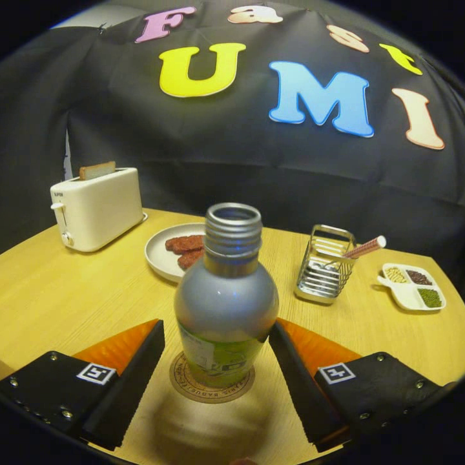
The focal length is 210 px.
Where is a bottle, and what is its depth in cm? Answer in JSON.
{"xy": [227, 303], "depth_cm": 9.2}
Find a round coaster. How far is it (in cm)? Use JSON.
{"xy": [209, 393], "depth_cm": 14.7}
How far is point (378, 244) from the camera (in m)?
0.19
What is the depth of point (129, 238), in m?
0.48
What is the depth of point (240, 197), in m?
0.63
